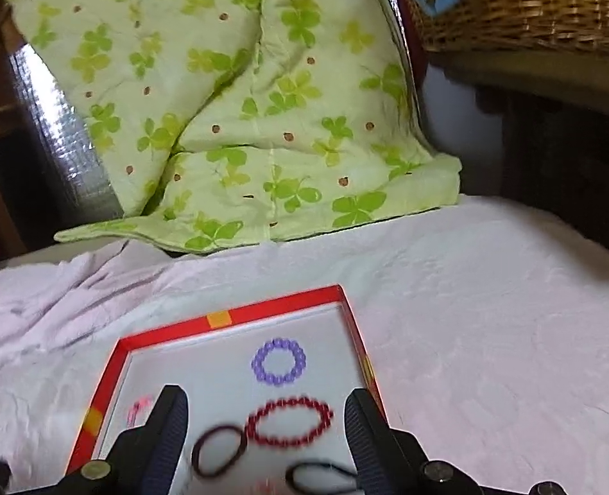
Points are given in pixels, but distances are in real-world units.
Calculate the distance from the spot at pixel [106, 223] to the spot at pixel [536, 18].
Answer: roughly 84.6 centimeters
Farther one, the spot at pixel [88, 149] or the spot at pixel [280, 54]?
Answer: the spot at pixel [88, 149]
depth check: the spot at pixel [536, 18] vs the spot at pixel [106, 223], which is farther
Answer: the spot at pixel [106, 223]
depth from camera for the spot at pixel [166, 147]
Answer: roughly 81.8 centimeters
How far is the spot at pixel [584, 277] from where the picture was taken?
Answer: roughly 38.8 centimeters
